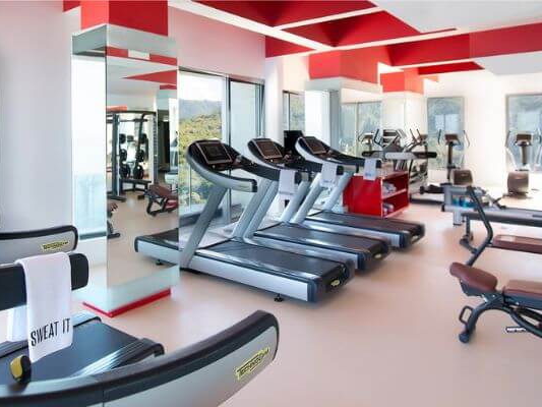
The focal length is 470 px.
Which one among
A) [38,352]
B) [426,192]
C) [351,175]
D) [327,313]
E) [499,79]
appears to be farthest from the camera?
[499,79]

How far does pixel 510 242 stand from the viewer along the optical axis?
493 centimetres

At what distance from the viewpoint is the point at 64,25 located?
4.47m

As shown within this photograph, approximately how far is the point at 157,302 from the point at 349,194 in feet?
14.2

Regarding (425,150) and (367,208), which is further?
(425,150)

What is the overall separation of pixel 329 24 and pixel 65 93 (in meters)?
3.83

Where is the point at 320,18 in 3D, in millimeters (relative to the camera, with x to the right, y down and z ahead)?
(540, -2040, 5325)

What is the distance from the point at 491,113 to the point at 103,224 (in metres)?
10.7

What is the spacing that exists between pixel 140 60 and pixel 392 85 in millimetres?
8787

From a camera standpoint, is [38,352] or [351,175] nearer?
[38,352]

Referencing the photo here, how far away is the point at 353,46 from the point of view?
22.4ft

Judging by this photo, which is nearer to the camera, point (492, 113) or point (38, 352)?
point (38, 352)

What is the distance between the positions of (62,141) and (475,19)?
457 cm

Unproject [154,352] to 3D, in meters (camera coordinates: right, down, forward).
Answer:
(-0.59, 0.75, 2.33)

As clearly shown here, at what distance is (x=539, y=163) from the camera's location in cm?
1202

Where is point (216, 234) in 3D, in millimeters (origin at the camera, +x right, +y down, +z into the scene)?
(-775, 434, 6592)

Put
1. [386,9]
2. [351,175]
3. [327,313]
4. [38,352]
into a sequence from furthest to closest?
[351,175] > [386,9] > [327,313] > [38,352]

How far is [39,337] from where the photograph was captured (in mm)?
1268

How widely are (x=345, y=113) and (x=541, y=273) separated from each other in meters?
4.56

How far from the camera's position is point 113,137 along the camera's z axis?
12.2ft

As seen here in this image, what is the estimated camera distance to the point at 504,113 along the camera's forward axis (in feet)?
40.5

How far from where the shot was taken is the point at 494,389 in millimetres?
2753

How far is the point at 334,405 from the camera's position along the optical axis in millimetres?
2505
